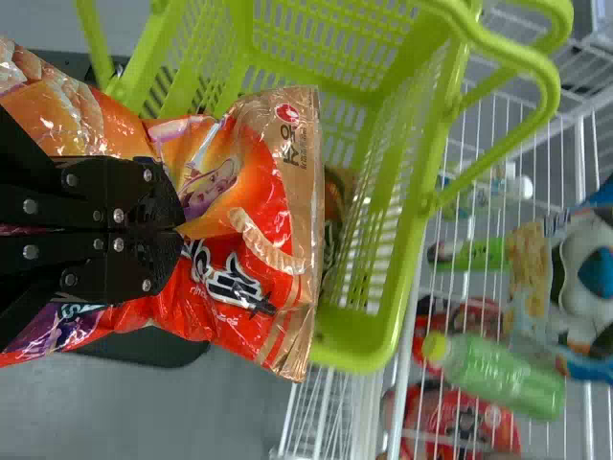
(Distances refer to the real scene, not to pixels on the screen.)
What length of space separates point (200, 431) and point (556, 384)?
820 mm

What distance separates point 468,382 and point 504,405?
0.168 ft

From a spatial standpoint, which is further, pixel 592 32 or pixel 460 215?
pixel 592 32

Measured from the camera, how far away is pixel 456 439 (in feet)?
1.435

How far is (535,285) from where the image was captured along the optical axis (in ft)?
1.427

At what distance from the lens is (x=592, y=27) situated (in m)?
1.878

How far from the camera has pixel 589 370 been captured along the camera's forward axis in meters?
0.381

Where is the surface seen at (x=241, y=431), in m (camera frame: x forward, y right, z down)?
(0.940, -0.173, 0.512)

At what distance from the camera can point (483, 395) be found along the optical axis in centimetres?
39.8

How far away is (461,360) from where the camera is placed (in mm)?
394

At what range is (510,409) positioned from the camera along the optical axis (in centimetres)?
40.2

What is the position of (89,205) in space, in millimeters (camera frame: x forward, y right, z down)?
(117, -69, -7)

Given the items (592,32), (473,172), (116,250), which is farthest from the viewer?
(592,32)

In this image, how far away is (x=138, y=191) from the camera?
0.140m

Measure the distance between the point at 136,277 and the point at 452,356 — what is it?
0.358m

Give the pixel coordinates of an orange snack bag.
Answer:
(245, 260)

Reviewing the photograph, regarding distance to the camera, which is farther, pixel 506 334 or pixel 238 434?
pixel 238 434
